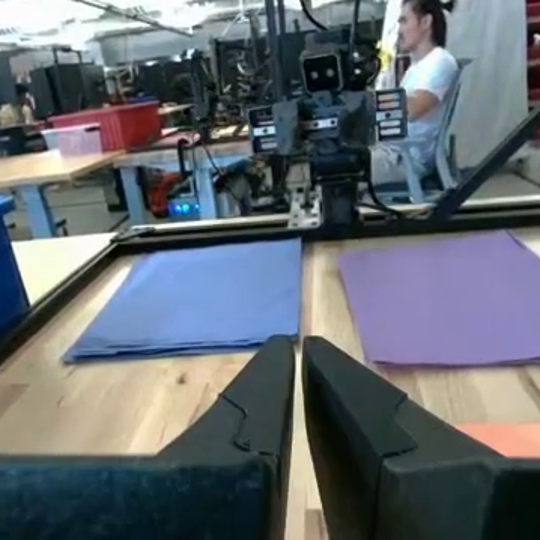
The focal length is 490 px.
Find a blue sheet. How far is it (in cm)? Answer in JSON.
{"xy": [205, 300], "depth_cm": 59.4}
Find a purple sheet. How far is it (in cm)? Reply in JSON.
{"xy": [462, 301], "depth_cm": 51.1}
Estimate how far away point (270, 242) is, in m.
0.759
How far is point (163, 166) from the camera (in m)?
2.275
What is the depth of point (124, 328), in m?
0.546
